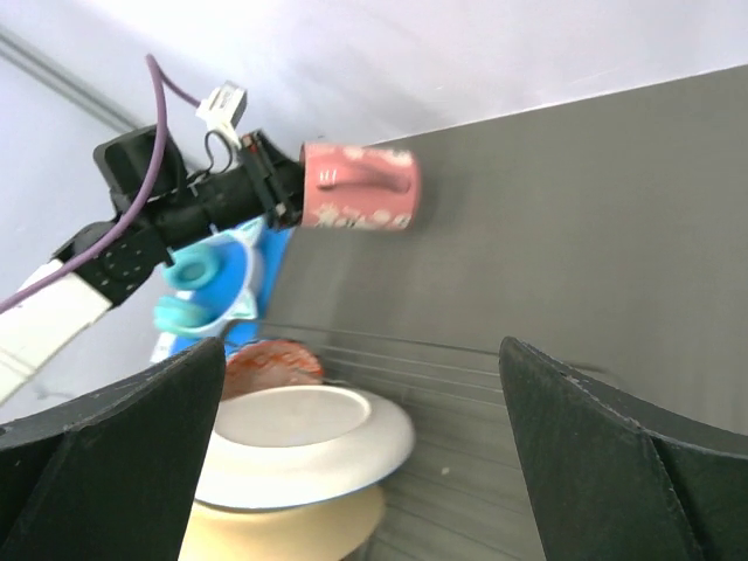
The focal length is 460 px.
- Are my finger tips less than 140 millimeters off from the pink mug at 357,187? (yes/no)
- No
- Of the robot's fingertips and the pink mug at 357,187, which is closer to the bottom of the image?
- The robot's fingertips
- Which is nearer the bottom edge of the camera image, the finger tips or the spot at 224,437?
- The spot at 224,437
